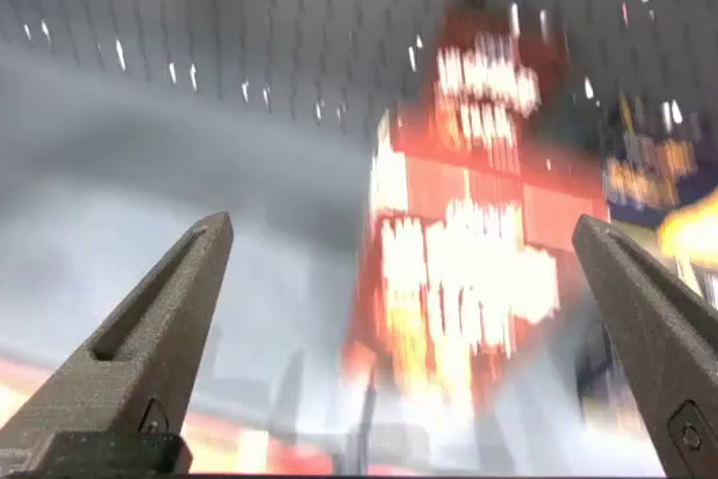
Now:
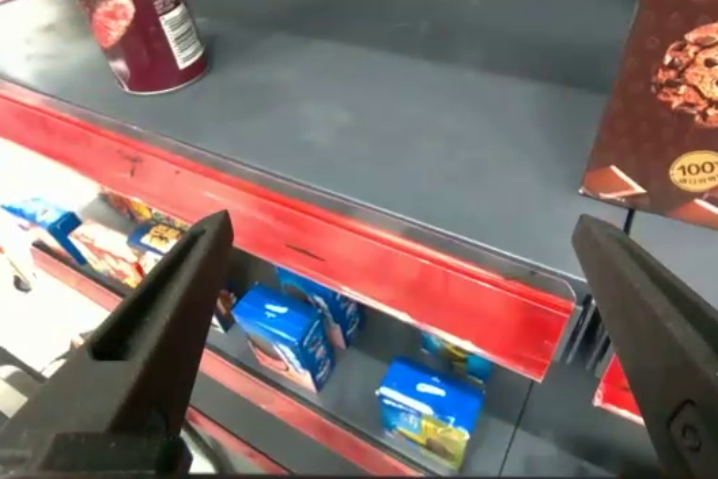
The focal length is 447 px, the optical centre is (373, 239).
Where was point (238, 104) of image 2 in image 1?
[14, 280]
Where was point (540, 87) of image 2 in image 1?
[313, 254]
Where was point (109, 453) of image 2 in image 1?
on the gripper
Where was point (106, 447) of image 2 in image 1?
on the gripper
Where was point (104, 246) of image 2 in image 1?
out of view
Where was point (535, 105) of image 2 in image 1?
[308, 274]
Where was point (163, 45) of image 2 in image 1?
out of view
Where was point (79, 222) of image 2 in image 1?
out of view
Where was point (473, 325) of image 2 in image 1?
out of view
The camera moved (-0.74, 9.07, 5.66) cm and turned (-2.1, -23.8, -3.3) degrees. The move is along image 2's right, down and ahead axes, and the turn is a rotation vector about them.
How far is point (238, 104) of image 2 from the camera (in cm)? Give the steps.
In image 1: (14, 280)
Lens distortion: small
With the camera's turn undone = (14, 280) rotated by (2.1, 23.8, 3.3) degrees = (253, 245)
Shift in y = 245 − 104 = 141 px
Pixels from centre = 245 − 239 = 6 px
Depth = (focal length × move down − pixels from centre × move ahead) ÷ shift = (447 × 9.07 − 6 × 5.66) ÷ 141 = (4054.29 − 33.96) ÷ 141 = 4020.33 ÷ 141 = 28.5 cm
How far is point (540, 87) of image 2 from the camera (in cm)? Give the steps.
In image 1: (313, 254)
Lens distortion: small
With the camera's turn undone = (313, 254) rotated by (2.1, 23.8, 3.3) degrees = (502, 240)
Shift in y = 240 − 87 = 153 px
Pixels from centre = 240 − 239 = 1 px
Depth = (focal length × move down − pixels from centre × move ahead) ÷ shift = (447 × 9.07 − 1 × 5.66) ÷ 153 = (4054.29 − 5.66) ÷ 153 = 4048.63 ÷ 153 = 26.5 cm
